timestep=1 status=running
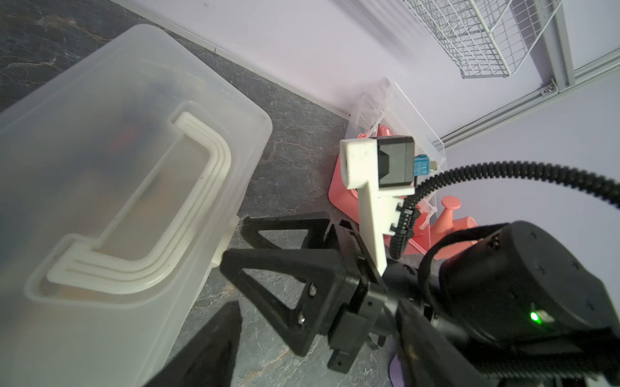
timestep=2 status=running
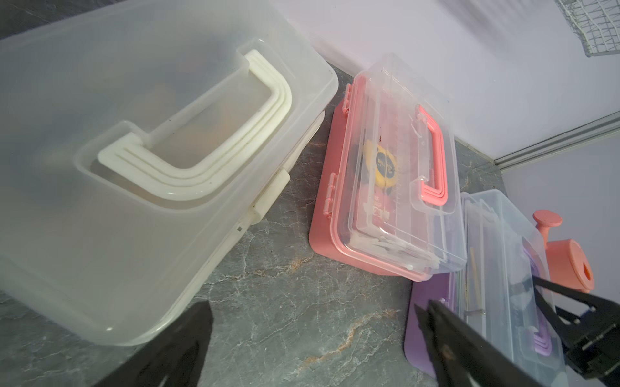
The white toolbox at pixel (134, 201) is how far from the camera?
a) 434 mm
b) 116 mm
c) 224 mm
b
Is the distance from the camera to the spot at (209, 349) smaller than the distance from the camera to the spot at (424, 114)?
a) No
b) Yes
b
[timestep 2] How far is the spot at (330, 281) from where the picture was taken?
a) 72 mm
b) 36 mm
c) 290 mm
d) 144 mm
c
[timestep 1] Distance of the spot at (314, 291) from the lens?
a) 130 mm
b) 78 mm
a
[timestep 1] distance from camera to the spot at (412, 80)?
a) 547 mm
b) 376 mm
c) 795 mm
a
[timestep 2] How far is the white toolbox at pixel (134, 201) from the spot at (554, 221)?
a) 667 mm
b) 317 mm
a
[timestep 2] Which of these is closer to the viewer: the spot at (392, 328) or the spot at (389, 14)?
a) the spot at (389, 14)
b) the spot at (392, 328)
b
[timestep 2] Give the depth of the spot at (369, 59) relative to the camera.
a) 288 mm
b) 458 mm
b
